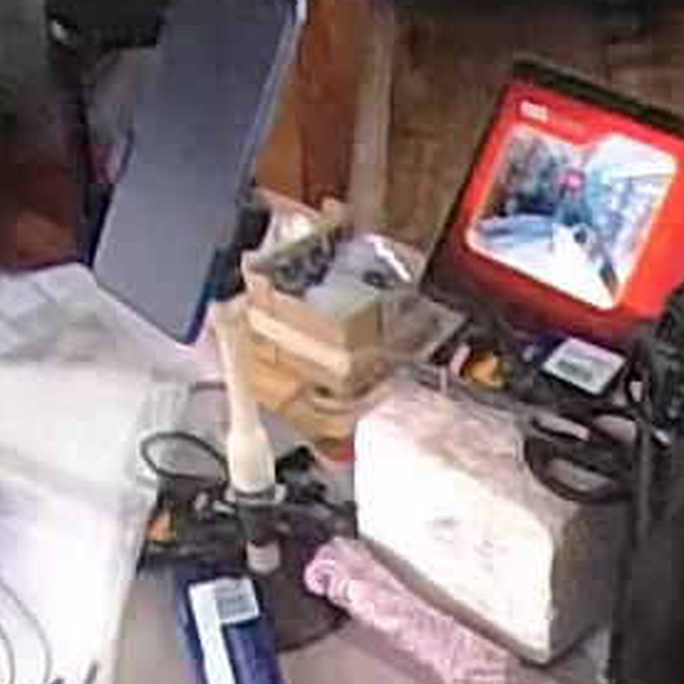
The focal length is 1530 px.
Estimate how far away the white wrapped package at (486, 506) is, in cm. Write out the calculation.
Edges: (366, 412), (600, 625)
Real size ≈ 18.1 cm
Size in pixels = √((600 − 366)² + (625 − 412)²) = 316 px
Distance = focal length × real size / size in pixels = 1530 × 18.1 / 316 = 87.6 cm
